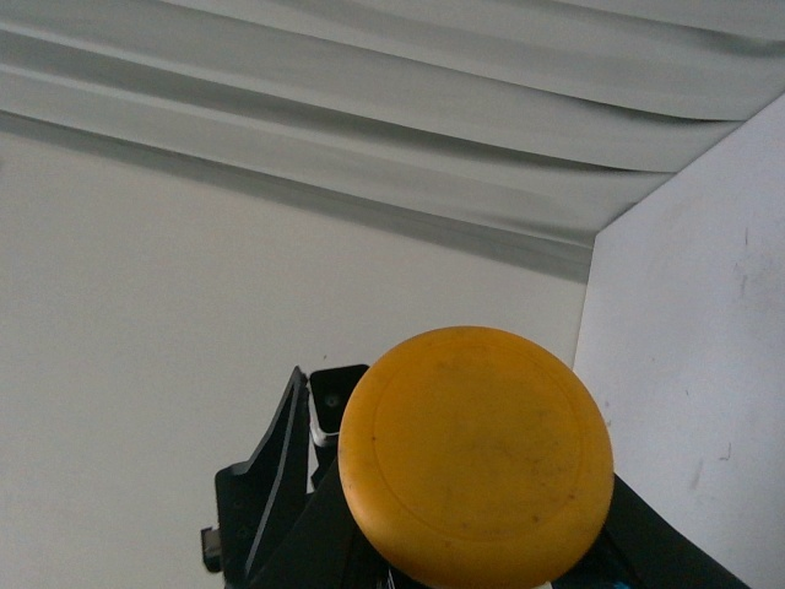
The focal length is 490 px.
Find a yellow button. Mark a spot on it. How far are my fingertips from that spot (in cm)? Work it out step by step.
Where the fingertips would meet: at (431, 410), depth ≈ 10.0 cm
Yellow button: at (475, 463), depth ≈ 6.4 cm
Forward = object depth - fingertip depth = 6.4 - 10.0 = -3.6 cm
Right of the fingertips ≈ 0.3 cm
Down from the fingertips ≈ -0.1 cm
Straight-line distance = sqrt(forward^2 + right^2 + down^2) = sqrt((-3.6)^2 + 0.3^2 + (-0.1)^2) = 3.6 cm
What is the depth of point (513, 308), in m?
0.817
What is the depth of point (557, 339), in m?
0.812
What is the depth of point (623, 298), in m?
0.685
